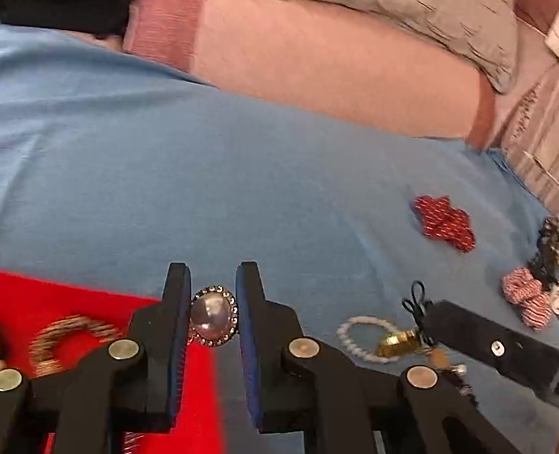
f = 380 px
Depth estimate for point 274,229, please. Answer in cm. 37.1
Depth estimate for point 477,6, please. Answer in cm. 65.7
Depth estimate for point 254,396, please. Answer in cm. 7.5
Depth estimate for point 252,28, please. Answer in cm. 54.1
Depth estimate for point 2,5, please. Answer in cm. 39.2
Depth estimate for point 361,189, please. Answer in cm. 49.3
